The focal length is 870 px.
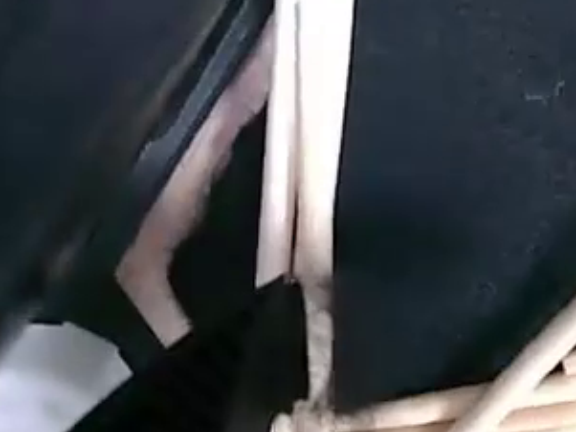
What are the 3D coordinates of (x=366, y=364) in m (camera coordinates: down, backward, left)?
(0.027, -0.161, -0.015)

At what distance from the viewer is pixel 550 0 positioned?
0.415 ft

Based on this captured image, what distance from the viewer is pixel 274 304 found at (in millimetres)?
125

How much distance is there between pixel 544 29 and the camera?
12.9 cm

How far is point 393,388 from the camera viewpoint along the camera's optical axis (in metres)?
0.164

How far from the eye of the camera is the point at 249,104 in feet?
0.454

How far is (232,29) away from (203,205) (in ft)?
0.103

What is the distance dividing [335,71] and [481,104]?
0.078 ft

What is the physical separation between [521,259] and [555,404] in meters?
0.032

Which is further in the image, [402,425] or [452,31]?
[402,425]

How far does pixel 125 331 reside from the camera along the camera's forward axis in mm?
159

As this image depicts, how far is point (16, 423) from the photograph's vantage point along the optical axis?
148 mm

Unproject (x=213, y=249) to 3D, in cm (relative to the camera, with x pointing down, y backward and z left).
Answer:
(0.6, -15.1, 1.3)

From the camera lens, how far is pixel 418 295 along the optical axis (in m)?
0.153

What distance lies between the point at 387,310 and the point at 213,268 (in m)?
0.032

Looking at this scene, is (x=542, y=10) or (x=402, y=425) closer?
(x=542, y=10)

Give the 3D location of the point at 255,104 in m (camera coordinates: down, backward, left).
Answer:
(-0.018, -0.138, 0.005)

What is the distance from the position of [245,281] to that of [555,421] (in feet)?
0.212

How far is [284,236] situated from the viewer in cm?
14.4

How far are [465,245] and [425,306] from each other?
0.014 m
